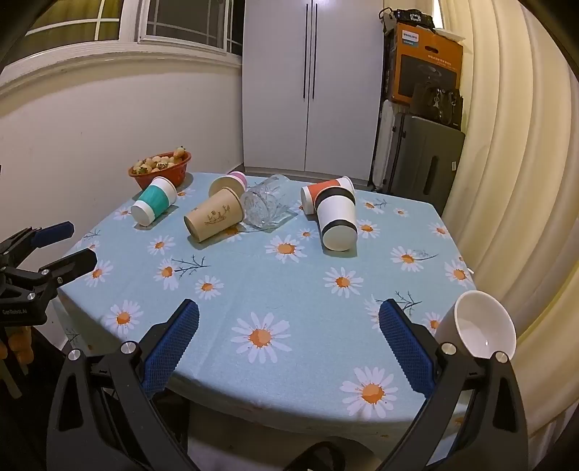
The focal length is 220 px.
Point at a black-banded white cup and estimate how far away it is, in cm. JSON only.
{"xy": [334, 205], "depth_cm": 34.0}
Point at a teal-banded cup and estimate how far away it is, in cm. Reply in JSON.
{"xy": [159, 195], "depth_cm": 39.2}
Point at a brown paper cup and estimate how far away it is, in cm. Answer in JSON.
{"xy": [220, 211], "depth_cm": 34.3}
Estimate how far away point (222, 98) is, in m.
1.223
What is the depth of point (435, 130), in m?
0.818
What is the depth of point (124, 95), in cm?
53.9
